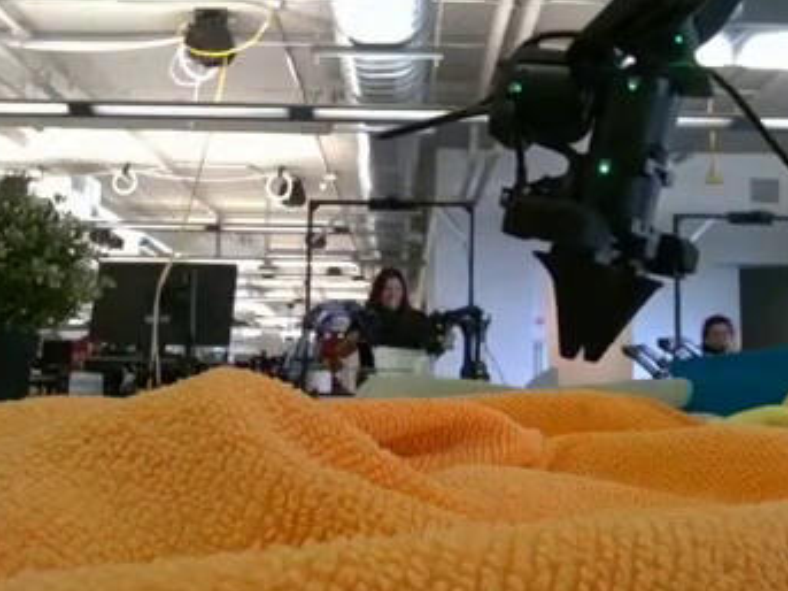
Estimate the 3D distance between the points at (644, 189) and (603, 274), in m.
0.072
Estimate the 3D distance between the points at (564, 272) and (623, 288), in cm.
6.2
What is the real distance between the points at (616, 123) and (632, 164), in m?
0.032
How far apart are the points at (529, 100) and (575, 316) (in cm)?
16.4
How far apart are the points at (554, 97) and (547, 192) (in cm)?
6.8
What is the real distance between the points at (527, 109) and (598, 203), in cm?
9.2
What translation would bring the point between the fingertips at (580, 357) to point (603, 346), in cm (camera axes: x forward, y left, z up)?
0.9, -1.9, 0.8
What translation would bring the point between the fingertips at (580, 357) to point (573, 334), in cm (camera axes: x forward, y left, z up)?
-2.4, 1.1, 1.8
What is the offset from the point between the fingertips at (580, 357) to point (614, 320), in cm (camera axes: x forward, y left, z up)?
0.7, -2.7, 2.7
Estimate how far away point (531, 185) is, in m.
0.550
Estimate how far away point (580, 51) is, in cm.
53.6
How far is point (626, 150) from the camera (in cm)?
51.6
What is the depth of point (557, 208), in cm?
47.1
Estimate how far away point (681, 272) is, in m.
0.577
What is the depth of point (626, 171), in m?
0.516
